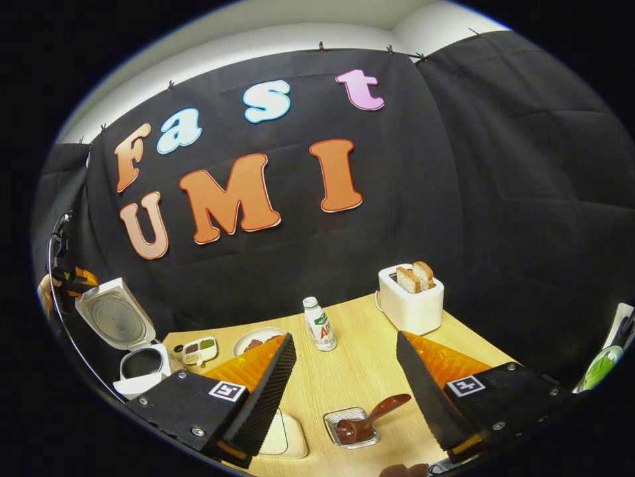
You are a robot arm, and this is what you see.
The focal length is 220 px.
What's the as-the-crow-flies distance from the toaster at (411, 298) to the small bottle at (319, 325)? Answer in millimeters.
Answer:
Estimated: 241 millimetres.
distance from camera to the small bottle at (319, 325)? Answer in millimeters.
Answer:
492 millimetres.
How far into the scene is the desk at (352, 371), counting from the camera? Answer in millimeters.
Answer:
It's 416 millimetres away.
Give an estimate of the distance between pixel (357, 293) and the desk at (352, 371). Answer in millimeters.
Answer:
approx 472 millimetres
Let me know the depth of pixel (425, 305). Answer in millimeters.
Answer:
Somewhere near 435 millimetres.
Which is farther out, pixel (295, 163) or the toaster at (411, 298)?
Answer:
Pixel (295, 163) is farther.
